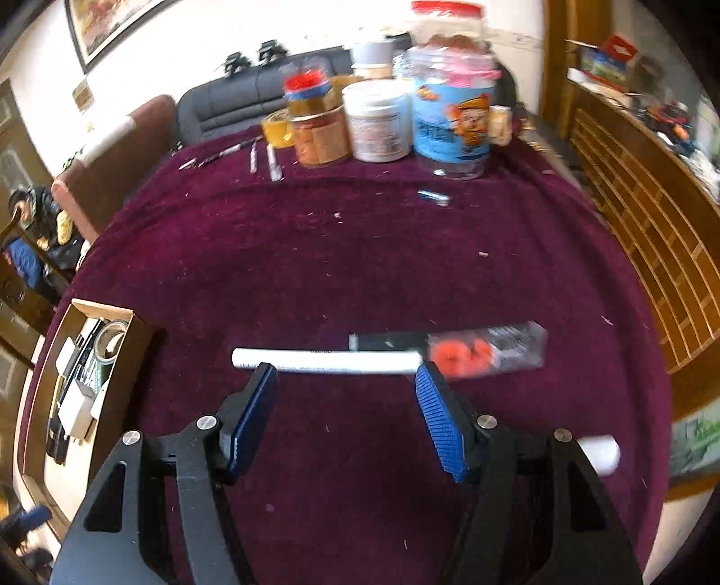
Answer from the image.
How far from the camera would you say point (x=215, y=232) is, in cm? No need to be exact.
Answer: Roughly 32 centimeters from the viewpoint.
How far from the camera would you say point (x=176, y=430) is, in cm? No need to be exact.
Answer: Roughly 19 centimeters from the viewpoint.
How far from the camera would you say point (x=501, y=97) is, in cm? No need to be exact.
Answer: Roughly 90 centimeters from the viewpoint.
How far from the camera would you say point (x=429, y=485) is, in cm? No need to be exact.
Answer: Roughly 15 centimeters from the viewpoint.
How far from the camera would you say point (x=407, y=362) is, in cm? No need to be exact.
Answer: Roughly 20 centimeters from the viewpoint.
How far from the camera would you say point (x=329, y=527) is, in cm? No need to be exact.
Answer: Roughly 14 centimeters from the viewpoint.
